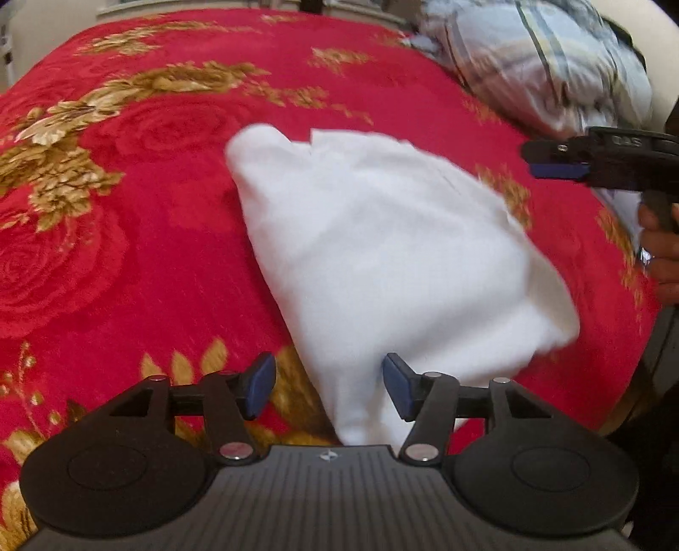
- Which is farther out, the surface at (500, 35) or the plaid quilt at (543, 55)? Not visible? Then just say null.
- The surface at (500, 35).
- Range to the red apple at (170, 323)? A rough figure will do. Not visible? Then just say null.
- null
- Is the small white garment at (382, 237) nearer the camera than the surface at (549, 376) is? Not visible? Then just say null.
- Yes.
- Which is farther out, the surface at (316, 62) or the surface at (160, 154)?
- The surface at (316, 62).
